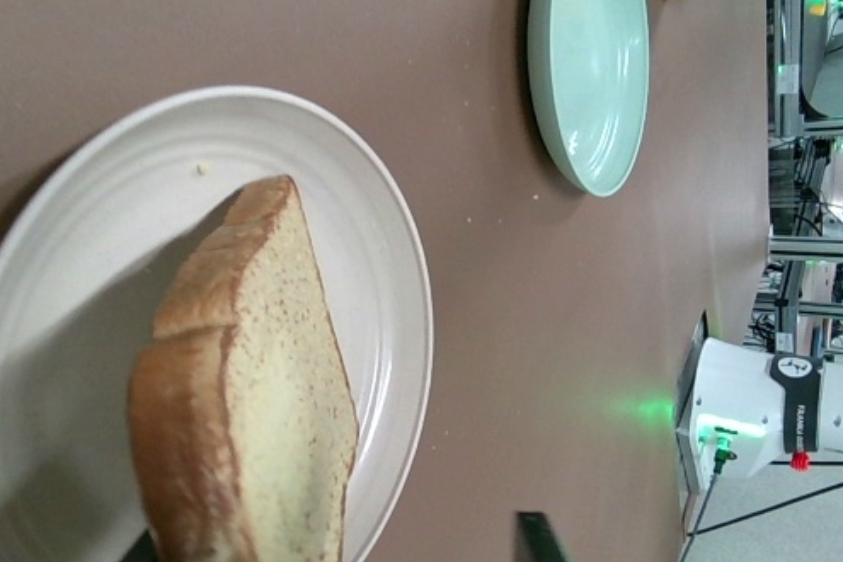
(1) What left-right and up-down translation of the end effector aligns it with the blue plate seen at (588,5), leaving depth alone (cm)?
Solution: right: 15 cm, up: 24 cm
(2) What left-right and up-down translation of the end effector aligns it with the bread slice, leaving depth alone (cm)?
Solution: left: 2 cm, up: 4 cm
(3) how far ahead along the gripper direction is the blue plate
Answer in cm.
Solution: 34 cm
